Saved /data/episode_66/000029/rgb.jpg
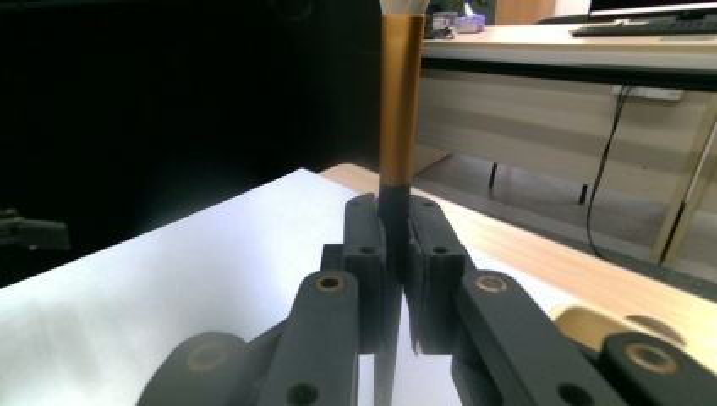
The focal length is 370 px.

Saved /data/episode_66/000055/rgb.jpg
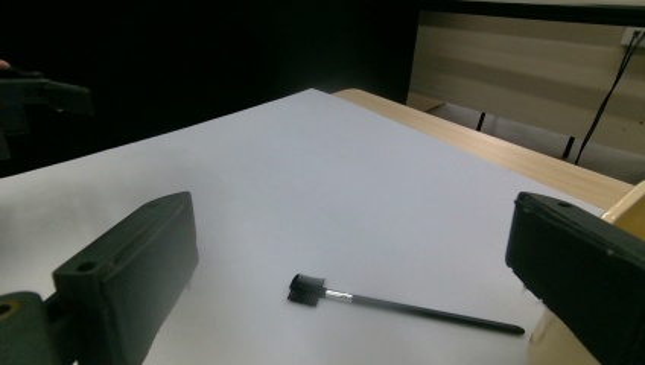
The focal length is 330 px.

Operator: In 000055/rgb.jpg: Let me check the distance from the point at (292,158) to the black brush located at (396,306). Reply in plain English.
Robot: A string stretched from the point at (292,158) to the black brush located at (396,306) would measure 0.8 ft.
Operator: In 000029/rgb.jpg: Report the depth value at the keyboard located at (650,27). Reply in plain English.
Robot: In camera coordinates, the keyboard located at (650,27) has a depth of 4.0 ft.
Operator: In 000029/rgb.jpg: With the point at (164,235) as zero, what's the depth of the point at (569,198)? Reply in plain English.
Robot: The depth of the point at (569,198) minus the depth of the point at (164,235) comes out to 3.9 ft.
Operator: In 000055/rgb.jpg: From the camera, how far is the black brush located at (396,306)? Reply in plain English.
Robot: From the lens, the black brush located at (396,306) is about 0.8 ft away.
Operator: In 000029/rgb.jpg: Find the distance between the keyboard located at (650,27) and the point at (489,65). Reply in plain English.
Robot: The real-world distance between the keyboard located at (650,27) and the point at (489,65) is approximately 2.1 ft.
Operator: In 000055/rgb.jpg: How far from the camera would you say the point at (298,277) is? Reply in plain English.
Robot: The camera sees the point at (298,277) at a depth of 0.9 ft.
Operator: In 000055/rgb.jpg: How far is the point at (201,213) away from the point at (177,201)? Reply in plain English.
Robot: The 3D distance between the point at (201,213) and the point at (177,201) comes to 0.9 ft.
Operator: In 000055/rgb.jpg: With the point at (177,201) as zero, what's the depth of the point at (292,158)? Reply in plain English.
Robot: The point at (292,158) sits deeper in the scene than the point at (177,201), by 1.1 ft.
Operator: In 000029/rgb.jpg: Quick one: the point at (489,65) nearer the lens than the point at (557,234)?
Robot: Yes.
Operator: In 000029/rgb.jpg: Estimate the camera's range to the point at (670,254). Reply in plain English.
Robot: The distance from the camera to the point at (670,254) comes out to 4.2 ft.
